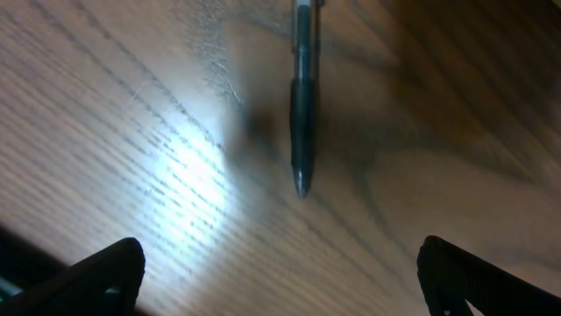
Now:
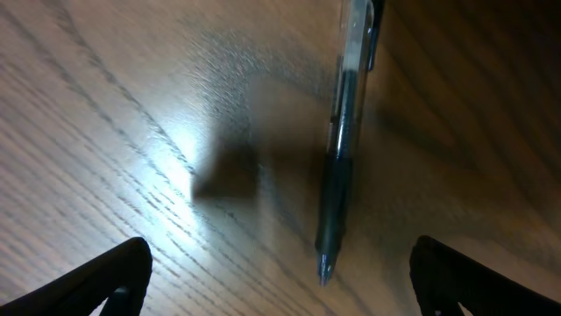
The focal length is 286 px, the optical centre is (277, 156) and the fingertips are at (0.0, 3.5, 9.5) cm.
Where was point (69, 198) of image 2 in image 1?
[84, 144]
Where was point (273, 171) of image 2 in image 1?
[249, 102]
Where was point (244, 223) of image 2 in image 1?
[230, 152]
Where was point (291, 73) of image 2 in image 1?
[256, 16]
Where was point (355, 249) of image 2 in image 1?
[327, 166]
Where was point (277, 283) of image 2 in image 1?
[263, 204]
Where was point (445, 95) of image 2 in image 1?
[387, 20]
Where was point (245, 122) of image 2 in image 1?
[223, 63]
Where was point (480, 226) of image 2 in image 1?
[432, 138]
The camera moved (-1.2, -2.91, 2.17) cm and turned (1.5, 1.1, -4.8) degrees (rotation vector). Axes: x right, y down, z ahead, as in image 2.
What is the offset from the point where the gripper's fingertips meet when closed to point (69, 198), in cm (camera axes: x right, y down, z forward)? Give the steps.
Match in image 1: (84, 144)
Lens distortion: small
Corrected for the turn = (84, 144) rotated by (-1.5, -1.1, 4.8) degrees = (78, 135)
Shift in y = 135 − 198 = -63 px
Pixels from centre = 135 − 156 = -21 px
Depth = (focal length × move down − pixels from centre × move ahead) ÷ shift = (286 × (-2.91) − (-21) × 2.17) ÷ (-63) = (-832.26 − (-45.57)) ÷ (-63) = -786.69 ÷ (-63) = 12.5 cm
Right of the camera = (x − centre x) × depth ÷ focal length = (69 − 277) × 12.5 ÷ 286 = -9.1 cm
Down from the camera = (y − centre y) × depth ÷ focal length = (198 − 156) × 12.5 ÷ 286 = 1.8 cm
From the fingertips = (right, down, depth) − fingertips = (-9.1, 1.8, 12.5) − (0.0, 3.5, 9.5) = (-9.1, -1.7, 3.0) cm
Between the fingers? no
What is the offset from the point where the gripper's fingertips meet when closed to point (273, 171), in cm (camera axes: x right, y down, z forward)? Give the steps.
Match in image 1: (249, 102)
Lens distortion: small
Corrected for the turn = (249, 102) rotated by (-1.5, -1.1, 4.8) degrees = (248, 107)
Shift in y = 107 − 171 = -64 px
Pixels from centre = 107 − 156 = -49 px
Depth = (focal length × move down − pixels from centre × move ahead) ÷ shift = (286 × (-2.91) − (-49) × 2.17) ÷ (-64) = (-832.26 − (-106.33)) ÷ (-64) = -725.93 ÷ (-64) = 11.3 cm
Right of the camera = (x − centre x) × depth ÷ focal length = (273 − 277) × 11.3 ÷ 286 = -0.2 cm
Down from the camera = (y − centre y) × depth ÷ focal length = (171 − 156) × 11.3 ÷ 286 = 0.6 cm
From the fingertips = (right, down, depth) − fingertips = (-0.2, 0.6, 11.3) − (0.0, 3.5, 9.5) = (-0.2, -2.9, 1.8) cm
Between the fingers? no
